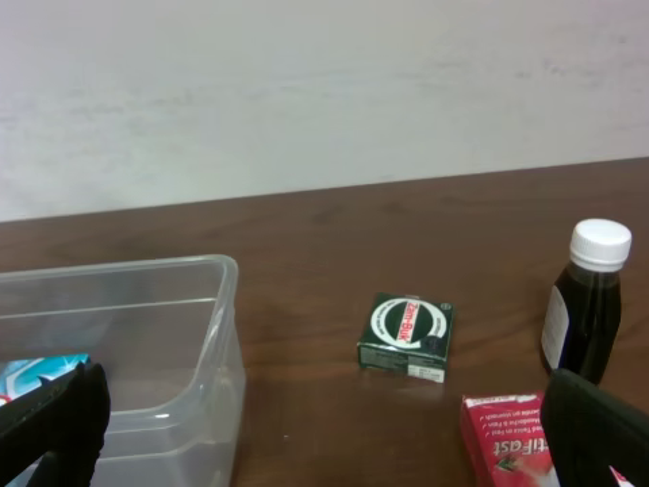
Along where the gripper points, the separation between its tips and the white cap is 15 cm.
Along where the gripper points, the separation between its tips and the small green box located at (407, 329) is 19 cm.
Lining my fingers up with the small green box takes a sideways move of 6 cm right.
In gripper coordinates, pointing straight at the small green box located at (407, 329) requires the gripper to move down.
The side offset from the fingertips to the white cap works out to 16 cm right.
